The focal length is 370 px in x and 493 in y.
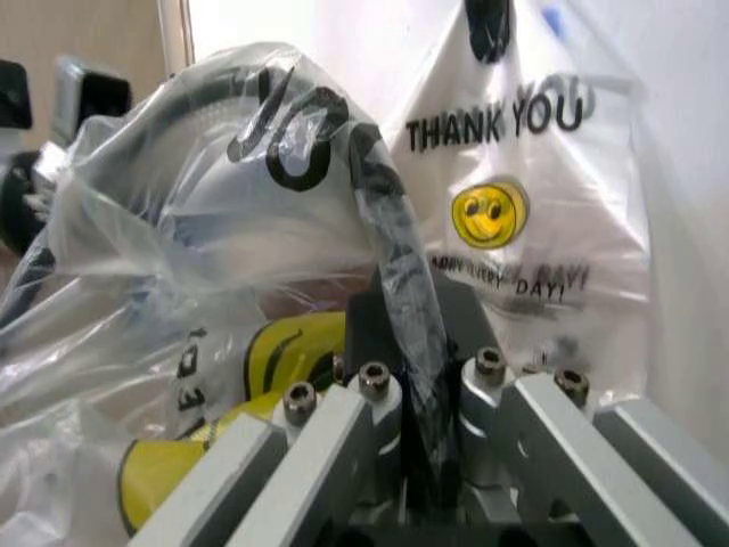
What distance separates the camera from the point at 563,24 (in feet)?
1.235

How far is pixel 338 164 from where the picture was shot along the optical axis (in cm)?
12.8

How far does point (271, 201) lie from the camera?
0.474 ft

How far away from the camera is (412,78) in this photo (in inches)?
20.46

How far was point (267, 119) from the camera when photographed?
0.137 metres

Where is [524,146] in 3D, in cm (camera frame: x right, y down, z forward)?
(17.4, -10.4, 39.3)

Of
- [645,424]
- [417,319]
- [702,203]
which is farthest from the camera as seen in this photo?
[702,203]

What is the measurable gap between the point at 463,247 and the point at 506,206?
81mm

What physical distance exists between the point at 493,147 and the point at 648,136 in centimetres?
15.1

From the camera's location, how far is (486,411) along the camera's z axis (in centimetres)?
9.0

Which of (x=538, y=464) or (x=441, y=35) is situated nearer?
(x=538, y=464)

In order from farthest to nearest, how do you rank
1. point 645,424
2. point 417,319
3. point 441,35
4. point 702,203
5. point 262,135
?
point 441,35
point 702,203
point 262,135
point 417,319
point 645,424

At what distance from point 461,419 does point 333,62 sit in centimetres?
61.0

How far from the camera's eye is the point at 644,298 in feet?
1.074

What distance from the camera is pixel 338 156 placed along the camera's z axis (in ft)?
0.415

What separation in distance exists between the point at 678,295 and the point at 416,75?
1.104 ft

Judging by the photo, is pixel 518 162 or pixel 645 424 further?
pixel 518 162

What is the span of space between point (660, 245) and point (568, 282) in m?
0.087

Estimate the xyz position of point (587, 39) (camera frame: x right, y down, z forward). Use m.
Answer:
(0.226, -0.178, 0.367)

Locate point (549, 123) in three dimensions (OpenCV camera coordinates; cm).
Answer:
(18.8, -11.4, 36.9)

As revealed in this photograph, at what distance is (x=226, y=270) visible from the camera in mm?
165

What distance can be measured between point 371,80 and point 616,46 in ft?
1.058

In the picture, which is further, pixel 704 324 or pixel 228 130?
pixel 704 324
